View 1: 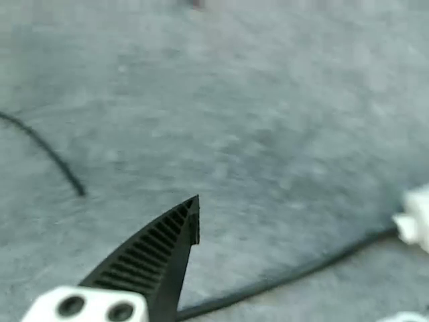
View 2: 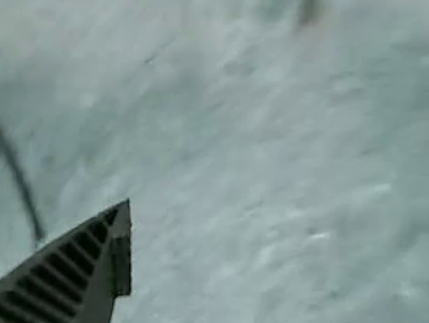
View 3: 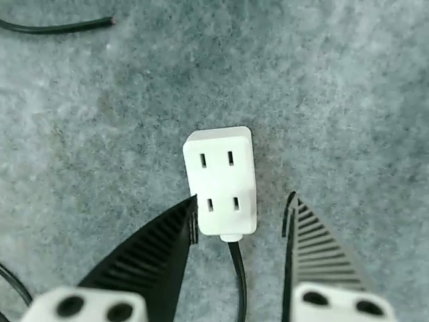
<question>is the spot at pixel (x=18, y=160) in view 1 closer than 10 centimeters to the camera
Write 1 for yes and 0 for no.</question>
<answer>0</answer>
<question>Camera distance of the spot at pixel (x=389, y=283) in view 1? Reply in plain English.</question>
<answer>15.4 centimeters from the camera.</answer>
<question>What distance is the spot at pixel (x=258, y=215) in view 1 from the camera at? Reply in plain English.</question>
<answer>It's roughly 16.3 centimeters from the lens.</answer>
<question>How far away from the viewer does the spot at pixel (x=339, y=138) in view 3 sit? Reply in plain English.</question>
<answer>Close to 13.9 centimeters.</answer>
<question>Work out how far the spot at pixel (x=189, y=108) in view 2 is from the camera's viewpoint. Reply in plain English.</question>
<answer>22.5 centimeters from the camera.</answer>
